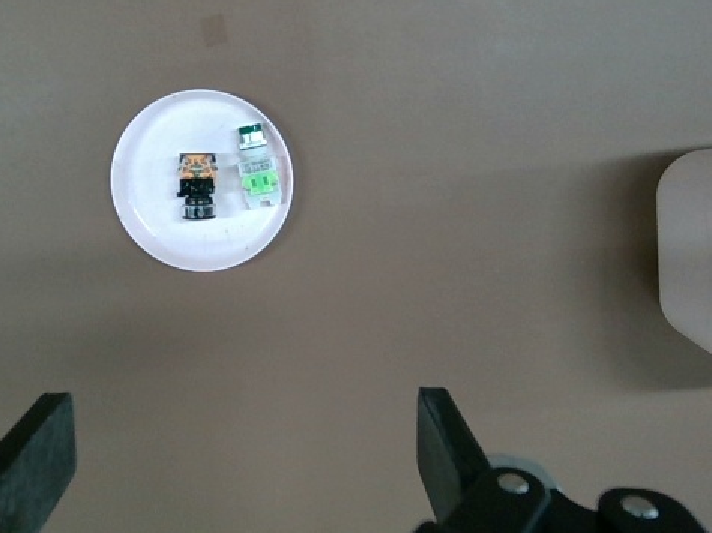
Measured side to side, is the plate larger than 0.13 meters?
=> yes
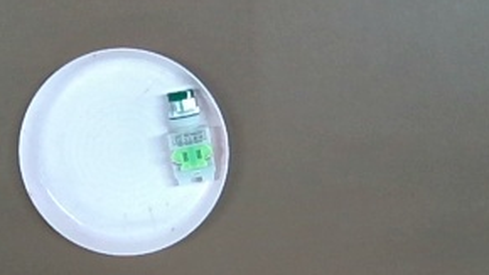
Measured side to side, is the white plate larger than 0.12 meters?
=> yes
